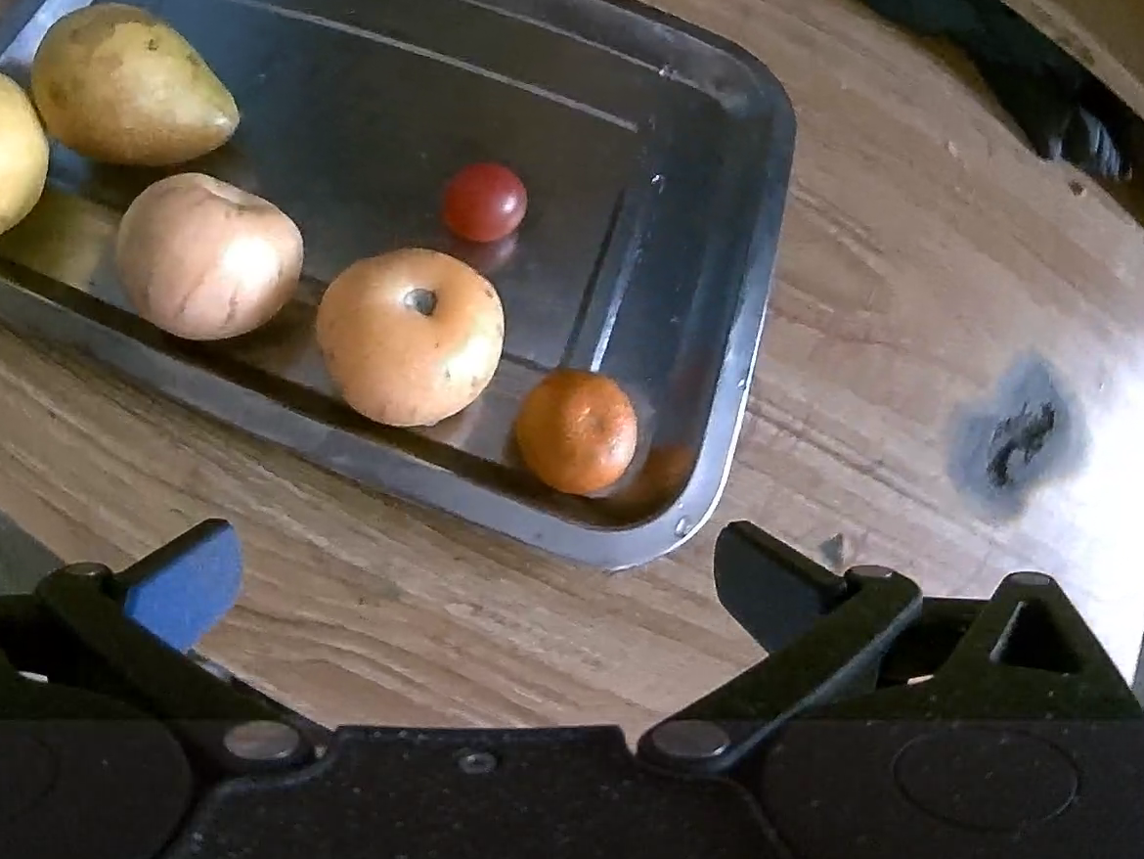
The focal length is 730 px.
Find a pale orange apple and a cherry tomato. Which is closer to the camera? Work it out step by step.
Pale orange apple: at (412, 336), depth ≈ 17.9 cm
Cherry tomato: at (483, 201), depth ≈ 21.8 cm
Depths: 17.9 < 21.8
Closer: pale orange apple
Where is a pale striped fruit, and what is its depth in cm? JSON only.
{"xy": [205, 257], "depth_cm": 17.5}
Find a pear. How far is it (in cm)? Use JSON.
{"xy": [127, 86], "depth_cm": 19.3}
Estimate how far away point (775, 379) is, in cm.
22.7
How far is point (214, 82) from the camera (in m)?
0.21
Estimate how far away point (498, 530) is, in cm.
18.9
